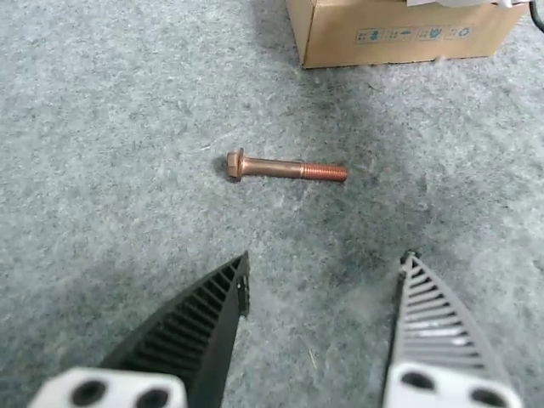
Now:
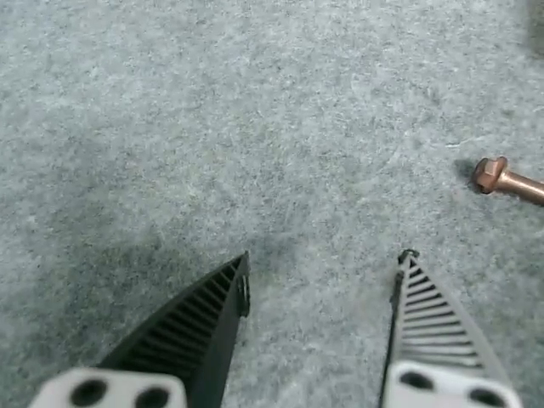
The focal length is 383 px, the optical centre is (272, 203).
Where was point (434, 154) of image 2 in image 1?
[194, 159]
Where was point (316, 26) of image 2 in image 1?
[65, 65]
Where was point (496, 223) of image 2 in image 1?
[252, 203]
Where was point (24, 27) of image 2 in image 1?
out of view
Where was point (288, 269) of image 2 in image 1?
[77, 309]
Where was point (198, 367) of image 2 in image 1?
on the gripper
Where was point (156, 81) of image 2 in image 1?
out of view
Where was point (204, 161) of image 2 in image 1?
out of view
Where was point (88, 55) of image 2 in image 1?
out of view
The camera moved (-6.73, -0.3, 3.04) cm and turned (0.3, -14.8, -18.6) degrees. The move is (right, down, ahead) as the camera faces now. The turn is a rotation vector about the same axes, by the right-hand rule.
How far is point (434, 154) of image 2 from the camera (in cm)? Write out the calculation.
Same point in image 1: (194, 159)
Lens distortion: small
Corrected for the turn = (194, 159) rotated by (-0.3, 14.8, 18.6) degrees = (310, 155)
Parallax in x = 310 − 434 = -124 px
Pixels from centre = 310 − 272 = 38 px
Depth = (focal length × move right − pixels from centre × move ahead) ÷ parallax = (383 × (-6.73) − 38 × 3.04) ÷ (-124) = (-2577.59 − 115.52) ÷ (-124) = -2693.11 ÷ (-124) = 21.7 cm
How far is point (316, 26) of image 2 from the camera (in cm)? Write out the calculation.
Same point in image 1: (65, 65)
Lens distortion: small
Corrected for the turn = (65, 65) rotated by (-0.3, 14.8, 18.6) degrees = (226, 40)
Parallax in x = 226 − 316 = -90 px
Pixels from centre = 226 − 272 = -46 px
Depth = (focal length × move right − pixels from centre × move ahead) ÷ parallax = (383 × (-6.73) − (-46) × 3.04) ÷ (-90) = (-2577.59 − (-139.84)) ÷ (-90) = -2437.75 ÷ (-90) = 27.1 cm
